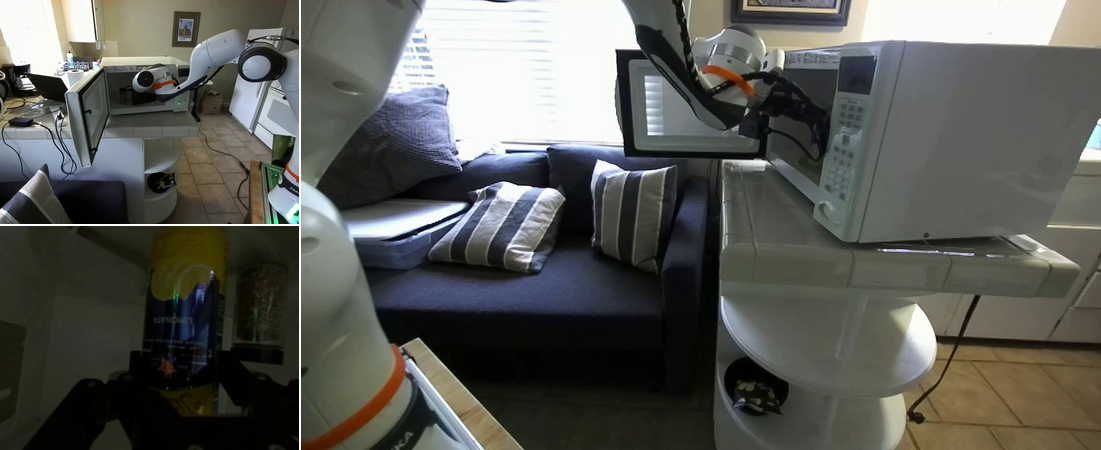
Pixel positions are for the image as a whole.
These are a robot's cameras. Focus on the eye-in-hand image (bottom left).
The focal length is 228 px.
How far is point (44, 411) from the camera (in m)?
0.417
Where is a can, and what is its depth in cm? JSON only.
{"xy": [184, 319], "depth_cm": 14.3}
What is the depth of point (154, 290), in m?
0.154
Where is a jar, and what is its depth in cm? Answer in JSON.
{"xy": [260, 306], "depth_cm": 19.9}
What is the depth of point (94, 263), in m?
0.251
